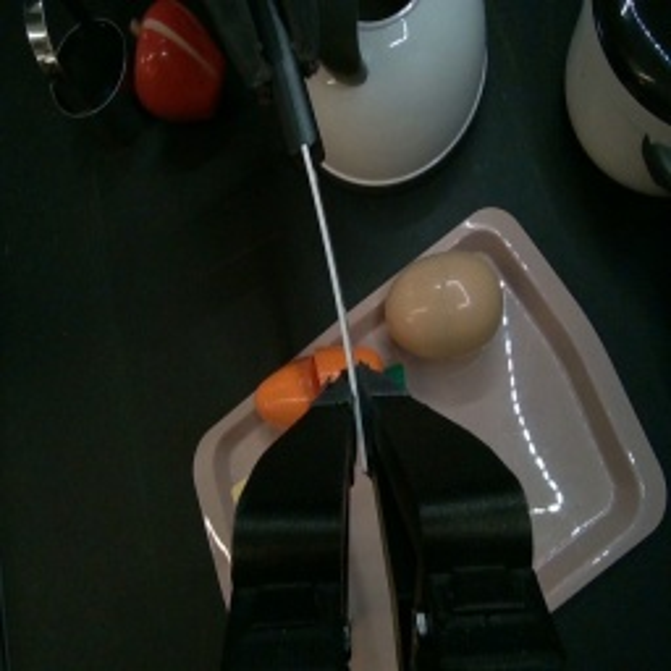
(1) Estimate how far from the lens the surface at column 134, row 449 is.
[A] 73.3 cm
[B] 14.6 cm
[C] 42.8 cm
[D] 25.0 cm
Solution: D
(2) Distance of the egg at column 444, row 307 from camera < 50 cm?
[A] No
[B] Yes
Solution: B
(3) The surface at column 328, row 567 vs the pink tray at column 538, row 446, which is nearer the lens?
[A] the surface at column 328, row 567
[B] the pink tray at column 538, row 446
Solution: A
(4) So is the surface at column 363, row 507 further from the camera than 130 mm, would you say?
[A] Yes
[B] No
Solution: A
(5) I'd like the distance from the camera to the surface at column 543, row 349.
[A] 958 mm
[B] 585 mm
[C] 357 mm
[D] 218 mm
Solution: D
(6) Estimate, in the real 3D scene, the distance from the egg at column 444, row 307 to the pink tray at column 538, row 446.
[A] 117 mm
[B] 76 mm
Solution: B
